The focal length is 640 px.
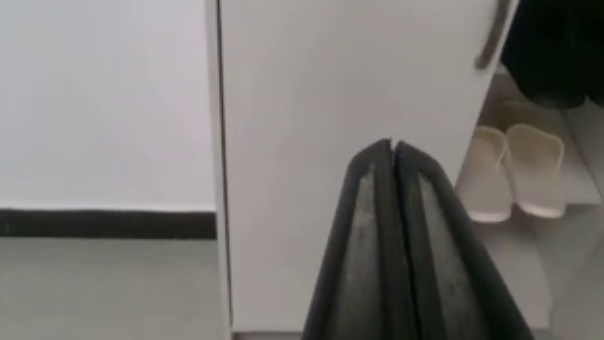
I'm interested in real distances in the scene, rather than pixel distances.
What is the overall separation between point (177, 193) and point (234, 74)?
0.527 m

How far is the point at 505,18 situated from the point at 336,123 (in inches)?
6.59

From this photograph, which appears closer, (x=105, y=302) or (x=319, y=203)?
(x=319, y=203)

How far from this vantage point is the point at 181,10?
2.587 ft

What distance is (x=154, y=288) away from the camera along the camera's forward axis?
1.025 metres

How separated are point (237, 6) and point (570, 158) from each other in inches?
21.68

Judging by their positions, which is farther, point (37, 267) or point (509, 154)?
point (37, 267)

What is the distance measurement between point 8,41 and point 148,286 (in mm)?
418

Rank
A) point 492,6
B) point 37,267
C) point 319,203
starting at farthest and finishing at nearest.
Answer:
point 37,267, point 319,203, point 492,6

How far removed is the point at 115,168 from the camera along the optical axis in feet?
3.196

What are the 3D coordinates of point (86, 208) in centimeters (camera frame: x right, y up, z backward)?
(-34.0, -6.2, -103.6)

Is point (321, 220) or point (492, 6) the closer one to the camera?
point (492, 6)

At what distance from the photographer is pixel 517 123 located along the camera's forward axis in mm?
855

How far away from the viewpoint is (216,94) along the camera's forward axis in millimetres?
531

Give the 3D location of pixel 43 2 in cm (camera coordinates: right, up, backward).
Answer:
(-30.3, 19.6, -77.9)

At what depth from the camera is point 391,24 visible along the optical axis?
1.626ft

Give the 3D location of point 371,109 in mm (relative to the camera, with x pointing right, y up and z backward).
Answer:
(61, 52, -558)

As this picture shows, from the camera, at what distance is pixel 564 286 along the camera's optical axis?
0.878 m

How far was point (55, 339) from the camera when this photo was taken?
0.960 meters

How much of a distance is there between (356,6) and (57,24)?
1.529ft

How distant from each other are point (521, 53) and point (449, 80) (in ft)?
0.387

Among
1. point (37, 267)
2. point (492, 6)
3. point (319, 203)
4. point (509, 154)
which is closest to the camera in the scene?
point (492, 6)

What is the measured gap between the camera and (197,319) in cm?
99.5
